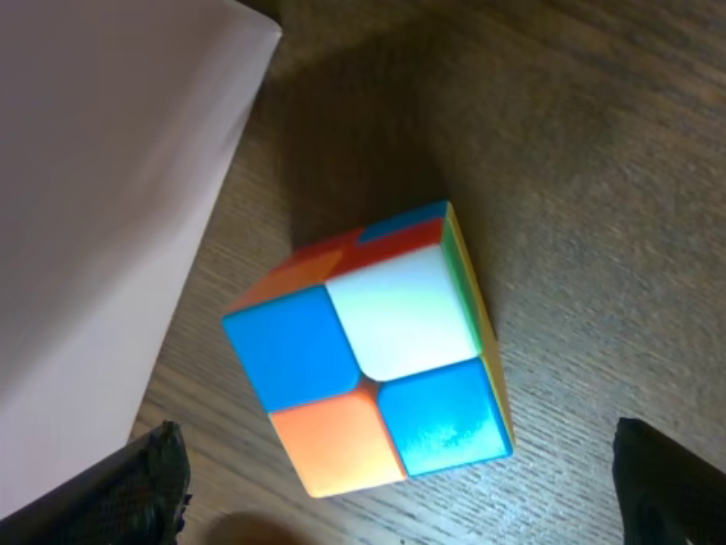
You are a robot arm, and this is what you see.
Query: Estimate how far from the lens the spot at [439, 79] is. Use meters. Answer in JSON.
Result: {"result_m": 0.13}
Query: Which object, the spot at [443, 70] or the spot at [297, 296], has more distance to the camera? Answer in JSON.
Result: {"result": "spot at [443, 70]"}
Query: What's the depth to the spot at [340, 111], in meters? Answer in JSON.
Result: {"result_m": 0.14}
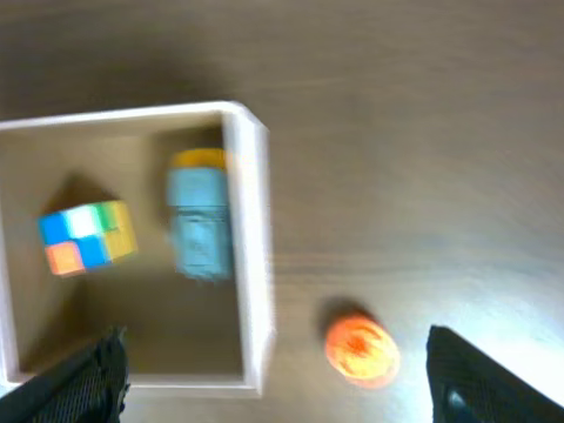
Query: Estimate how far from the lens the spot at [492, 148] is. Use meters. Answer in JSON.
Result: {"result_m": 0.32}
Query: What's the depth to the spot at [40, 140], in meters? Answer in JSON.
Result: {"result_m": 0.30}
